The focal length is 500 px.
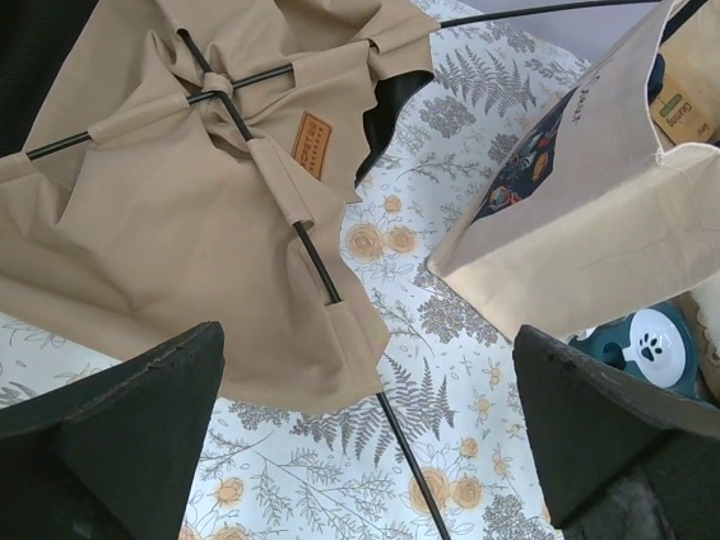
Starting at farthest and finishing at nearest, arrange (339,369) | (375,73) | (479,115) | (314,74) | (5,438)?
(479,115) > (375,73) > (314,74) > (339,369) > (5,438)

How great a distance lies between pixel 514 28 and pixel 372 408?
53.5 cm

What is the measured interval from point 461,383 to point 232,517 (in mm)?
237

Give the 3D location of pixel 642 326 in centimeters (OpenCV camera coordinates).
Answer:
(32.5, 6.5, 55.9)

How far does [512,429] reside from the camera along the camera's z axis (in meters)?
0.490

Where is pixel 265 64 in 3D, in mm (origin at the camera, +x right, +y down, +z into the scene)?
(-76, -165, 400)

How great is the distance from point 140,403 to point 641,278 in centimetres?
36.8

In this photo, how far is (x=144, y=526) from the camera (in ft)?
0.330

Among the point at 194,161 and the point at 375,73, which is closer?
the point at 194,161

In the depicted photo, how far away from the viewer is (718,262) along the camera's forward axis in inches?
12.35

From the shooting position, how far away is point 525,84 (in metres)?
0.636

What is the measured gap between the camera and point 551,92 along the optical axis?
65.0 centimetres

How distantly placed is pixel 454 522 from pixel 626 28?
64.9 centimetres

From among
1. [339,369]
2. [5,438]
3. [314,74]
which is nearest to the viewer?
[5,438]

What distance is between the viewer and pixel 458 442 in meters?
0.466

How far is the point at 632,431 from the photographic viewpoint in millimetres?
79

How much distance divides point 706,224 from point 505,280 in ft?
0.556

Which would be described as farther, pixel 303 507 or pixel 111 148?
pixel 303 507

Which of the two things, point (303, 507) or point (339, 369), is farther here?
point (303, 507)

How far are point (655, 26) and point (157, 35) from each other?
37.1 cm

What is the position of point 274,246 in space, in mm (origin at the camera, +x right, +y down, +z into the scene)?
(-67, -19, 394)

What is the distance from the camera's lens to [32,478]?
68mm

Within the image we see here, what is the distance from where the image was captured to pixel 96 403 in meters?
0.086
